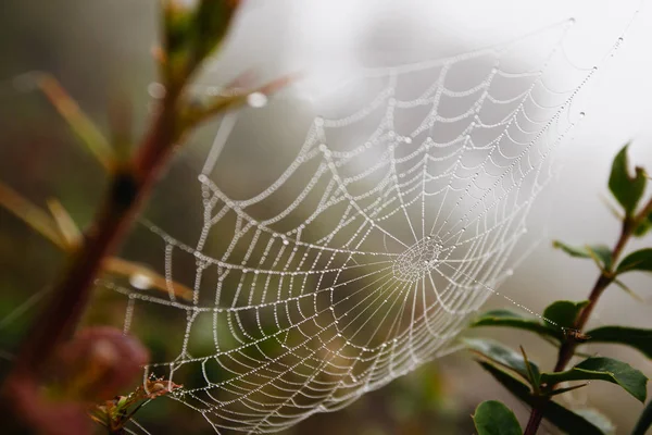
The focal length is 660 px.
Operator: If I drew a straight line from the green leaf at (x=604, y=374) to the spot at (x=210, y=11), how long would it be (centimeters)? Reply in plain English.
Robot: Straight line: 11.4 centimetres.
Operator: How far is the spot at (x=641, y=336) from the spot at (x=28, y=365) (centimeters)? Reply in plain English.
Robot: Best guess: 13.8 centimetres.
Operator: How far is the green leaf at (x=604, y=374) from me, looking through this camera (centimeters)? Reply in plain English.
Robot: 14.8 centimetres or so.
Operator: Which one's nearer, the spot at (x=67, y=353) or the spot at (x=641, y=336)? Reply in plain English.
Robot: The spot at (x=67, y=353) is closer to the camera.
